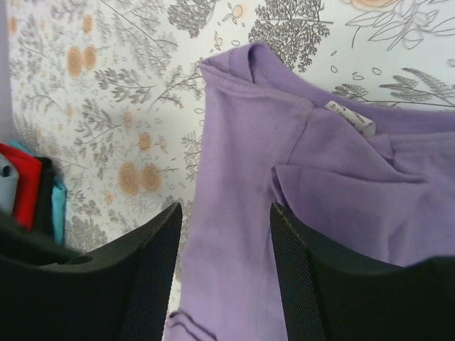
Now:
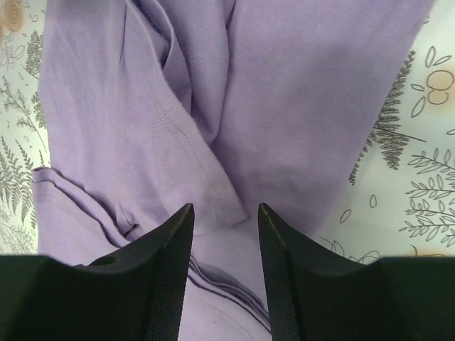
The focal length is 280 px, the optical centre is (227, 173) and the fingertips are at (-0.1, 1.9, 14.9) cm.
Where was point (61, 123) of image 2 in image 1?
[200, 284]
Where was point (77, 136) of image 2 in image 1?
[214, 296]
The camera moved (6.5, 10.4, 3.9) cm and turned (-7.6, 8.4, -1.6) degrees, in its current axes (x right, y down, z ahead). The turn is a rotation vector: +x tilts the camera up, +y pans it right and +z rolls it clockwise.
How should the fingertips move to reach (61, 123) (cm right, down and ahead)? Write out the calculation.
Same point in image 1: (200, 284)
Lens distortion: small
With the camera's turn undone = (200, 284) rotated by (7.6, -8.4, 1.6) degrees = (157, 244)
Shift in y = 244 − 123 = 121 px
Pixels from centre = 244 − 173 = 71 px
Depth = (focal length × move down − pixels from centre × move ahead) ÷ shift = (280 × 10.4 − 71 × 3.9) ÷ 121 = (2912 − 276.9) ÷ 121 = 2635.1 ÷ 121 = 21.8 cm
Right of the camera = (x − centre x) × depth ÷ focal length = (61 − 227) × 21.8 ÷ 280 = -12.9 cm
Down from the camera = (y − centre y) × depth ÷ focal length = (123 − 173) × 21.8 ÷ 280 = -3.9 cm
Offset = (right, down, depth) − fingertips = (-12.9, -3.9, 21.8) − (-0.1, 1.9, 14.9) = (-12.8, -5.8, 6.9) cm
Between the fingers? no
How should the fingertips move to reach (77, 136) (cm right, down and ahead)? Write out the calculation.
Same point in image 1: (214, 296)
Lens distortion: small
With the camera's turn undone = (214, 296) rotated by (7.6, -8.4, 1.6) degrees = (171, 255)
Shift in y = 255 − 136 = 119 px
Pixels from centre = 255 − 173 = 82 px
Depth = (focal length × move down − pixels from centre × move ahead) ÷ shift = (280 × 10.4 − 82 × 3.9) ÷ 119 = (2912 − 319.8) ÷ 119 = 2592.2 ÷ 119 = 21.8 cm
Right of the camera = (x − centre x) × depth ÷ focal length = (77 − 227) × 21.8 ÷ 280 = -11.7 cm
Down from the camera = (y − centre y) × depth ÷ focal length = (136 − 173) × 21.8 ÷ 280 = -2.9 cm
Offset = (right, down, depth) − fingertips = (-11.7, -2.9, 21.8) − (-0.1, 1.9, 14.9) = (-11.6, -4.8, 6.9) cm
Between the fingers? no
